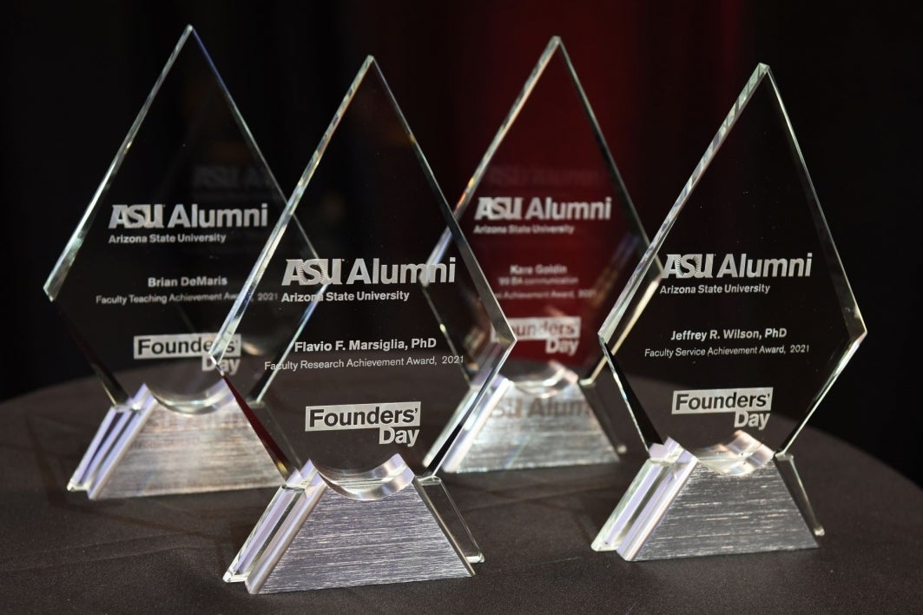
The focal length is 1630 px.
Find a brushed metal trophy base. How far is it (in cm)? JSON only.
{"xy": [348, 540], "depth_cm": 74.9}
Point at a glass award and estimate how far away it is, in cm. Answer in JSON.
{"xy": [363, 360], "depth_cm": 75.7}
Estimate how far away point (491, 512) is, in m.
0.83
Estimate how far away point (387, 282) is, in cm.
75.5
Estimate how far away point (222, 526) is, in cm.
80.3
